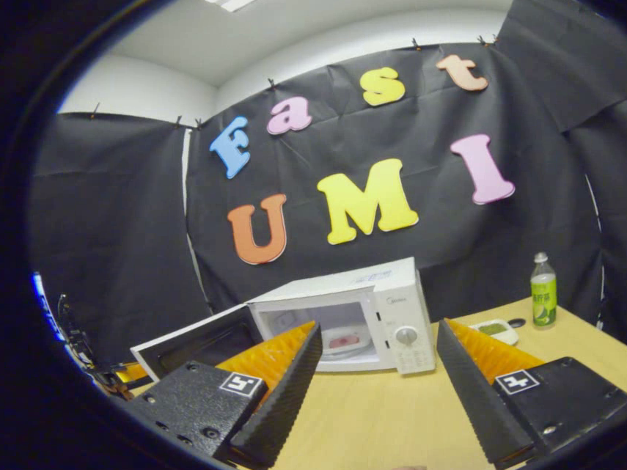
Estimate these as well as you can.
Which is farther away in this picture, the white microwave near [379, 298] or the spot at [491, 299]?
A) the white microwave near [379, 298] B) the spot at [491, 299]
B) the spot at [491, 299]
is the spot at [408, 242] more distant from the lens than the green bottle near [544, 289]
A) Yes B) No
A) Yes
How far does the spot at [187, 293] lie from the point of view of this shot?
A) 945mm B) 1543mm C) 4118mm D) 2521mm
A) 945mm
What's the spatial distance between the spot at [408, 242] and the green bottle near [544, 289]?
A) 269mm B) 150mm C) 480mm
C) 480mm
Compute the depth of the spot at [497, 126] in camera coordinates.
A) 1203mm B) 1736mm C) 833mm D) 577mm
D) 577mm
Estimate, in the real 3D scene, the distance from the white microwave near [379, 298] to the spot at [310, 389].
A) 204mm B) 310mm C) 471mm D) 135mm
B) 310mm
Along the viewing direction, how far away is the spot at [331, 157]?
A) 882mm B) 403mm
A) 882mm
